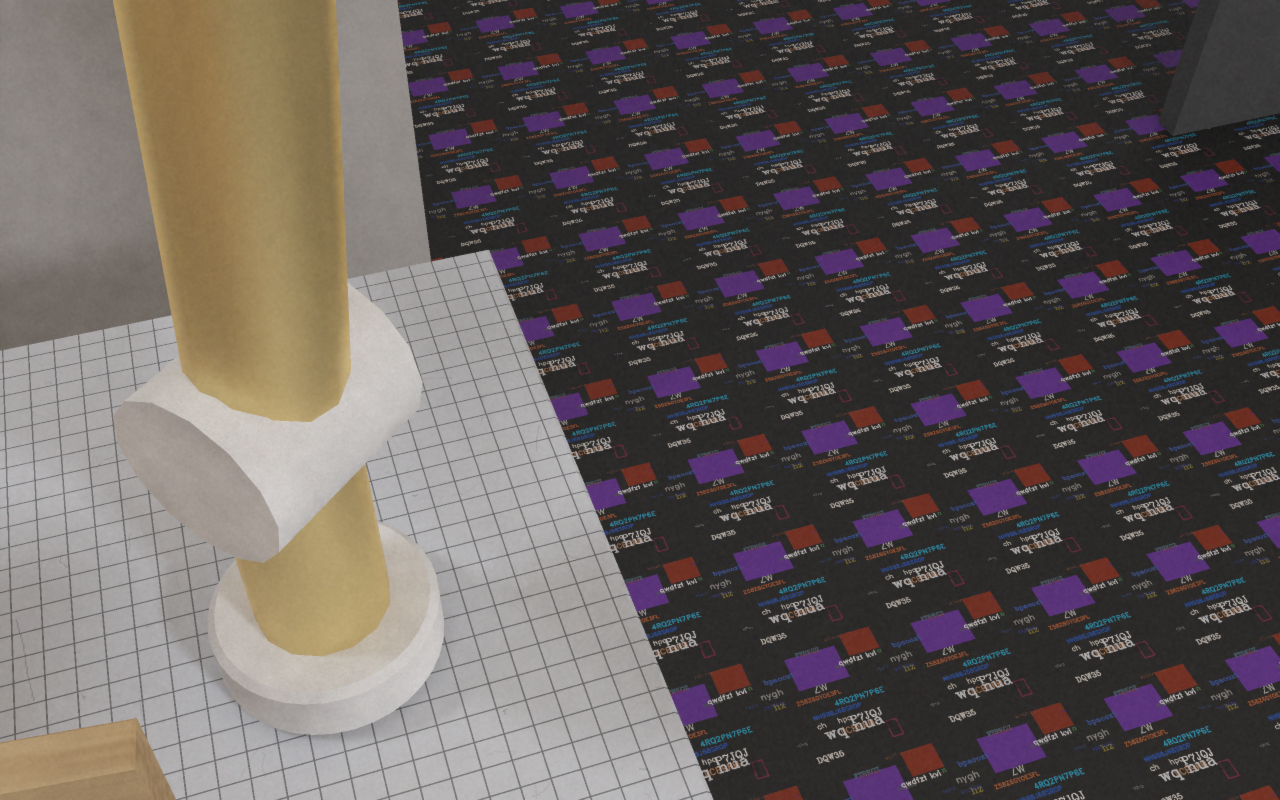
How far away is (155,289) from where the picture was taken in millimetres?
1253

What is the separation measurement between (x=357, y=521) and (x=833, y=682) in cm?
100.5

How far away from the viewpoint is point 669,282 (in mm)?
1965

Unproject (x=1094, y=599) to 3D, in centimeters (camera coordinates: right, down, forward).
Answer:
(52.5, 23.1, 159.2)

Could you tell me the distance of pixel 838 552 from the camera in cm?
163.5

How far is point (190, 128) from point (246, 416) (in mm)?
137

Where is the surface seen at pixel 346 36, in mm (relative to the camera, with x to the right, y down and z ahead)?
(-243, -301, 1140)

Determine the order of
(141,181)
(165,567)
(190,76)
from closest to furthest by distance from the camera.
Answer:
(190,76) < (165,567) < (141,181)

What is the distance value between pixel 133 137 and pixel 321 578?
26.56 inches

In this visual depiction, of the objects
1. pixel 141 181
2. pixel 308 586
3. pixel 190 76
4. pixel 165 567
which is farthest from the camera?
pixel 141 181

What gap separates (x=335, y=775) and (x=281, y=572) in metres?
0.109

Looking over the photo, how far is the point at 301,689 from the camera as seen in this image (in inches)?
24.78

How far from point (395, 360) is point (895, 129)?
1793 millimetres

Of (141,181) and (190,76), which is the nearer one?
(190,76)

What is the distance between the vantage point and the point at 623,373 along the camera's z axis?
1838 mm

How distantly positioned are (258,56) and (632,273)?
1.585 m

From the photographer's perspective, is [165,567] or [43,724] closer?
[43,724]

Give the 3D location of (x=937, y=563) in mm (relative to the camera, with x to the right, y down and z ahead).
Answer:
(351, 193, 1625)

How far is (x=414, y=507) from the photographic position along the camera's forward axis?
2.457ft

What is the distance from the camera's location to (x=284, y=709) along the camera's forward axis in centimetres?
63.4

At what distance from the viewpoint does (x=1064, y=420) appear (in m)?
1.787

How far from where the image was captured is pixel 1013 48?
239.9 cm
